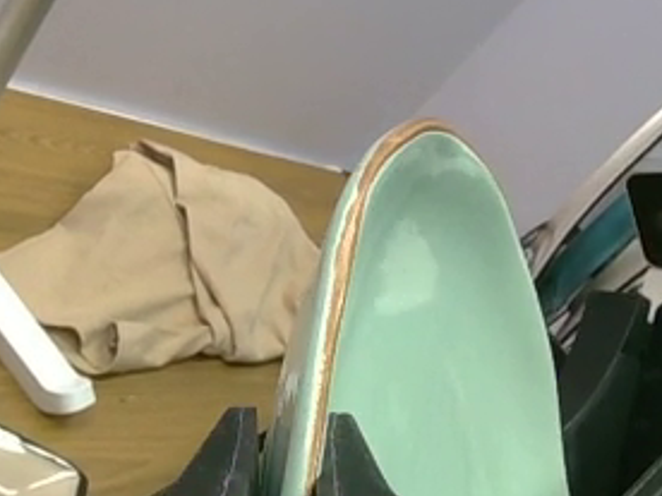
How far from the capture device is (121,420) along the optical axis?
64.8cm

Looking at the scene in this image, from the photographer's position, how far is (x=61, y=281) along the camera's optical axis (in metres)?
0.691

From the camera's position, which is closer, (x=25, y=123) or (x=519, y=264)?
(x=519, y=264)

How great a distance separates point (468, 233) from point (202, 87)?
75.4cm

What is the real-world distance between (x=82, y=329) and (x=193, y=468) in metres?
0.569

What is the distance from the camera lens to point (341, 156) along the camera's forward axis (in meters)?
1.128

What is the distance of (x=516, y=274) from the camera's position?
0.801 ft

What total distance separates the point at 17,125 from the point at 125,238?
6.02 inches

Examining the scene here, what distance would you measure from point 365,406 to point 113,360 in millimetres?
508

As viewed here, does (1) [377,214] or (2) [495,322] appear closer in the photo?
(1) [377,214]

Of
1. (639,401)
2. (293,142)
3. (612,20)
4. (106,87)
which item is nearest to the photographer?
(639,401)

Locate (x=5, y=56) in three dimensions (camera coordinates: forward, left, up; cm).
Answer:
(57.1, 19.5, 11.4)

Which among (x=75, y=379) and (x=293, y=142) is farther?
(x=293, y=142)

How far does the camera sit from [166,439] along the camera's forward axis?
66.3cm

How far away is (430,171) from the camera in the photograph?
0.201 m

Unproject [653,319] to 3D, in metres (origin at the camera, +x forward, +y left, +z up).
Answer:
(0.330, -0.114, -0.026)

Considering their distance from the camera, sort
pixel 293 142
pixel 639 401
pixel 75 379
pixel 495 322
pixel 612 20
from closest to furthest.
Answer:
pixel 495 322 → pixel 639 401 → pixel 75 379 → pixel 612 20 → pixel 293 142

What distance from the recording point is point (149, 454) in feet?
2.112

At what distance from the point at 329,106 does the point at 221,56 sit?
165mm

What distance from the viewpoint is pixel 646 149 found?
55.0cm

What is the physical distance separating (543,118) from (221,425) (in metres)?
0.933

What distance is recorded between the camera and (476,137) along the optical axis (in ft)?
3.525

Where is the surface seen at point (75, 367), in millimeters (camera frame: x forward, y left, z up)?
(650, 178, -84)
